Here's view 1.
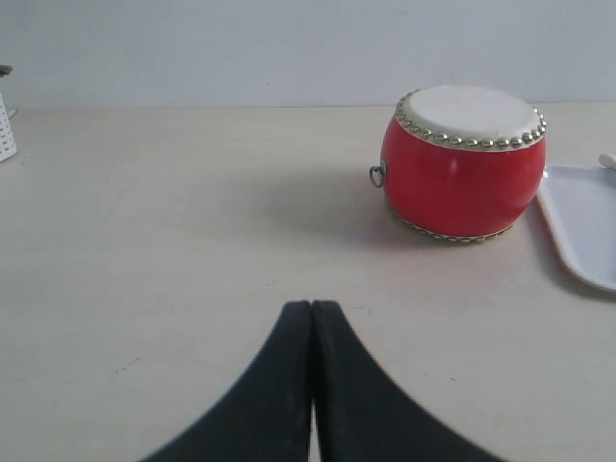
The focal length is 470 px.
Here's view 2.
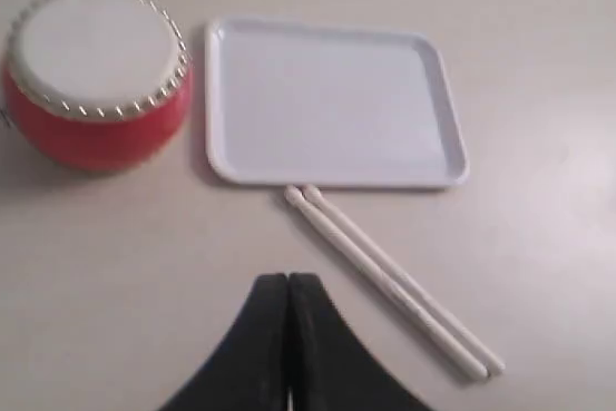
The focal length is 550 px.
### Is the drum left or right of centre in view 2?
Left.

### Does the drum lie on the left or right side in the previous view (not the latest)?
Right.

